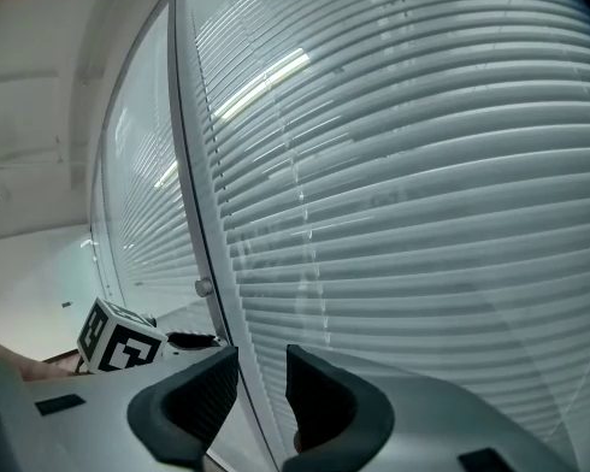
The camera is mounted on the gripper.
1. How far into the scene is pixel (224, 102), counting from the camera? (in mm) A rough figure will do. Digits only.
253
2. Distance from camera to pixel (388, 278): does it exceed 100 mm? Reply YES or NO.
YES
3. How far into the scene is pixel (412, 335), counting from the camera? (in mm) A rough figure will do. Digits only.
169
